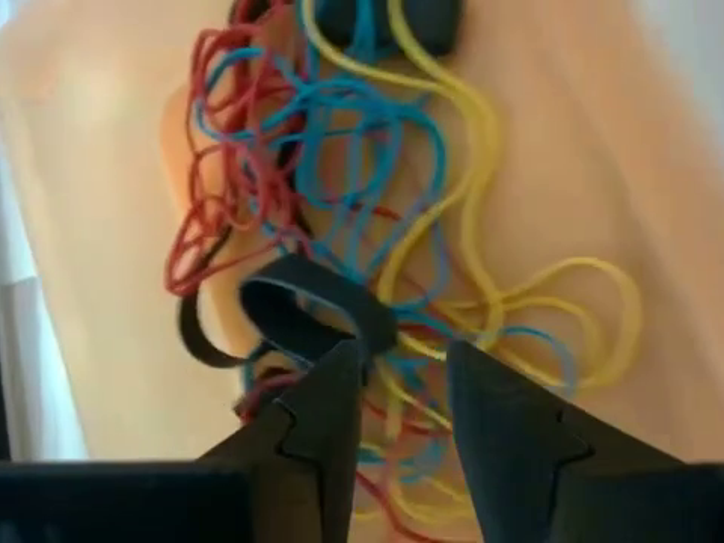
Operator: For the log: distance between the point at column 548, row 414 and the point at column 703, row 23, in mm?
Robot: 134 mm.
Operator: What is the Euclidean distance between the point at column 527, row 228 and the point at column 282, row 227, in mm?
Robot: 84 mm.
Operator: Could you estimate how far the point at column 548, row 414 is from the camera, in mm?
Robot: 70 mm.
